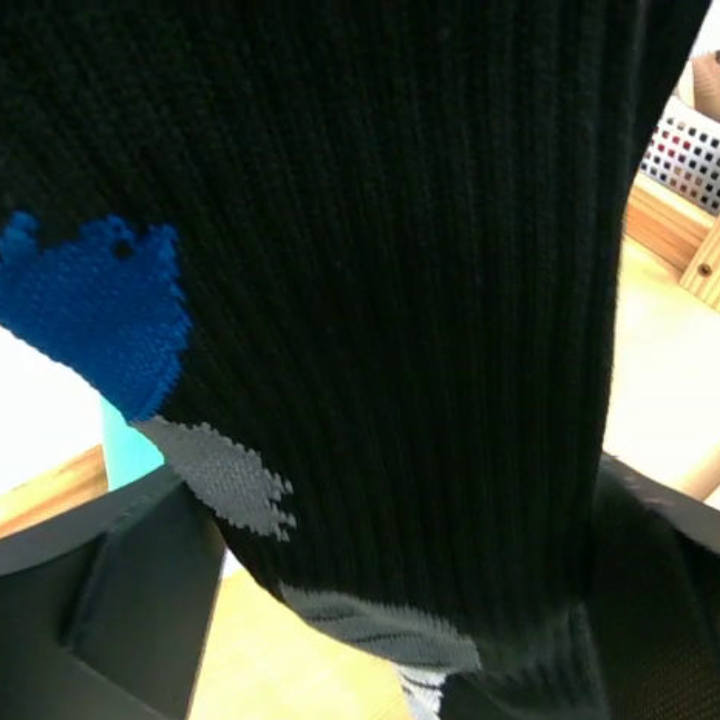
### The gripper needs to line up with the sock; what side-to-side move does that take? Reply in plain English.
The sideways correction needed to align the end effector with the sock is 0.3 centimeters right.

